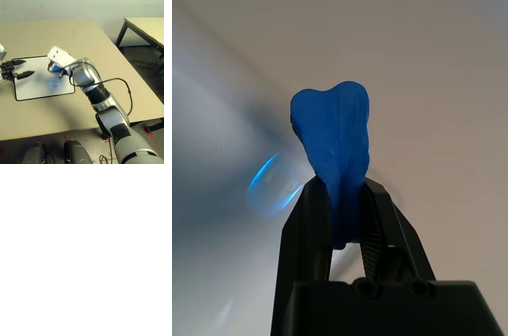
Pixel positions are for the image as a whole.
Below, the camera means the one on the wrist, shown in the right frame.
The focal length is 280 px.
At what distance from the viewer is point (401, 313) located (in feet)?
0.201

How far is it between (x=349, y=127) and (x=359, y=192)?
0.030 m

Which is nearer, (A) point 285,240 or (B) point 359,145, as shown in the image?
(A) point 285,240

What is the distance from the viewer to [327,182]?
121mm

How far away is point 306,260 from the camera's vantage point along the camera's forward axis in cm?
8.2

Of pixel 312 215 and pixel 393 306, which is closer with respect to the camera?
pixel 393 306

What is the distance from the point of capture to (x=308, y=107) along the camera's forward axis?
12.6cm

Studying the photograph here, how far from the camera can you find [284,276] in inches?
3.02

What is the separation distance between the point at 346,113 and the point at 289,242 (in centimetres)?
6.6

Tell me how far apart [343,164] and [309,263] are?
57 millimetres

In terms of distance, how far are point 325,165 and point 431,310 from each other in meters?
0.075

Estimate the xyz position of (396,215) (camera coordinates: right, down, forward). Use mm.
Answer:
(22, 19, 107)

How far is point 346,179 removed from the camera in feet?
0.419

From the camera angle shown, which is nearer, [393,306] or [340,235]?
[393,306]

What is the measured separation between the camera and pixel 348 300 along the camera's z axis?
6.3cm

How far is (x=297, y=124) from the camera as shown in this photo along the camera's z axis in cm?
12.5

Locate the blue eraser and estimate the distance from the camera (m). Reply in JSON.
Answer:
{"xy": [333, 143], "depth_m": 0.128}

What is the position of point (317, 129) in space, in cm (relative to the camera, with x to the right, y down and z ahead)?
(-1.0, -1.8, 12.6)
